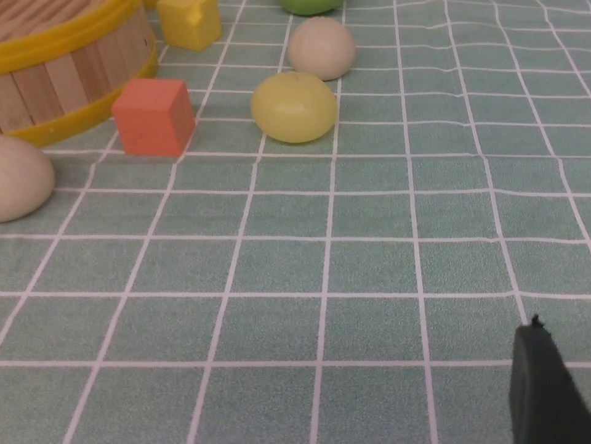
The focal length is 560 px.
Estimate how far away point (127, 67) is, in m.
0.40
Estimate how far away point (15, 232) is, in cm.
30.8
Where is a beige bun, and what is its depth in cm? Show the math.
Position in the image: (12, 170)
Edges: (12, 137), (12, 219)
Size in the image = 219 − 137 = 82 px
Actual size ≈ 4.6 cm
Distance = focal length × actual size / size in the image = 560 × 4.6 / 82 = 31.4 cm
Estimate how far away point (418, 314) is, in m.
0.27
